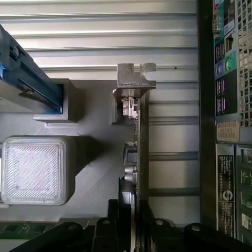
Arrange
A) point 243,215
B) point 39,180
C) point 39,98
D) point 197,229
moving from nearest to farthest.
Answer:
point 39,180 → point 197,229 → point 39,98 → point 243,215

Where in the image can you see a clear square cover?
(34, 171)

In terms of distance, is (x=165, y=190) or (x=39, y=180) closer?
(x=39, y=180)

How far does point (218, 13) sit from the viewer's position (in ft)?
0.680

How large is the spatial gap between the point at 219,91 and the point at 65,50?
17.1cm

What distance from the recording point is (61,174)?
81 millimetres

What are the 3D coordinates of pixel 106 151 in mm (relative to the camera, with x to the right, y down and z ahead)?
(-21, 28, 223)

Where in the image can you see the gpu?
[141,142]

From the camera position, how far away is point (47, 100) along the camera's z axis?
0.519 ft

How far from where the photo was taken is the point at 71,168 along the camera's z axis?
88 millimetres

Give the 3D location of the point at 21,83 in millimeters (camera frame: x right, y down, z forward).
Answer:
(-60, -24, 114)

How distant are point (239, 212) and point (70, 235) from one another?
18.5 centimetres

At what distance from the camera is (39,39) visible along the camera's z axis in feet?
0.764

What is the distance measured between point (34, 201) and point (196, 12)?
0.838 ft

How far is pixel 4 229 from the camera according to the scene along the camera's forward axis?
0.198m

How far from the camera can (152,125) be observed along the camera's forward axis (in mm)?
233

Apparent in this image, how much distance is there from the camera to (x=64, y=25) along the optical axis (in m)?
0.235

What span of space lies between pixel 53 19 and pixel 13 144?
8.11 inches

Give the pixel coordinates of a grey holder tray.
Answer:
[93,157]

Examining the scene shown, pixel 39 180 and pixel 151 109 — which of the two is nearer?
pixel 39 180
